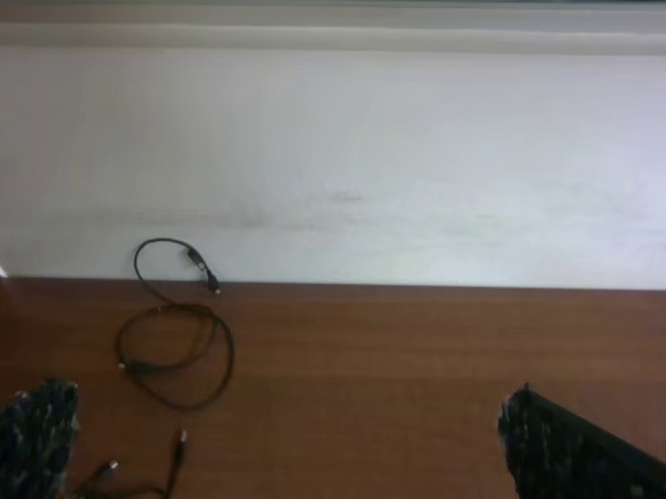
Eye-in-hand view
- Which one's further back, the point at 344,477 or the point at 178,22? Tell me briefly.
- The point at 344,477, by depth.
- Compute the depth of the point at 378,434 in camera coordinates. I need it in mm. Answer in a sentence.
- The camera is 545mm from the point at 378,434.
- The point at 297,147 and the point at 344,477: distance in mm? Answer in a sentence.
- They're about 377mm apart.
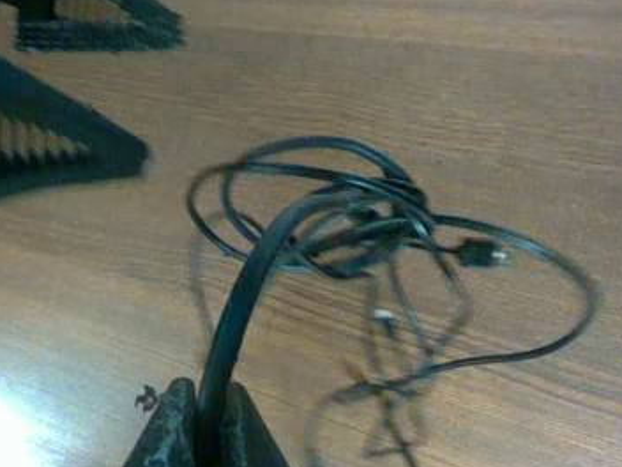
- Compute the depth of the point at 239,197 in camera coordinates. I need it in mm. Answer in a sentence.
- The camera is 542mm from the point at 239,197.
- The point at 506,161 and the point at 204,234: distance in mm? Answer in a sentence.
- They're about 270mm apart.
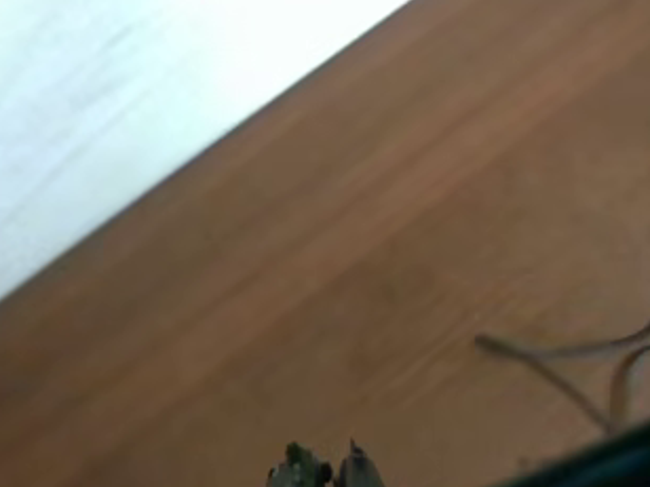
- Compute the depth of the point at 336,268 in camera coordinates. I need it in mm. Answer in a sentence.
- The camera is 495mm from the point at 336,268.
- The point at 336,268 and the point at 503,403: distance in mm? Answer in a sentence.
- They're about 148mm apart.
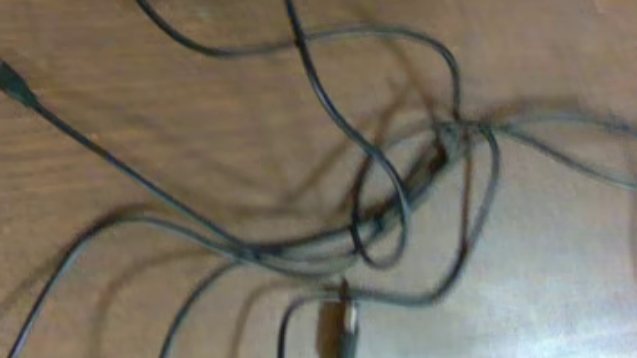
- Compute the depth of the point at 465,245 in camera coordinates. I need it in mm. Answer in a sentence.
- The camera is 331mm from the point at 465,245.
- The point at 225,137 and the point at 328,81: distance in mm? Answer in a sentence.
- They're about 57mm apart.
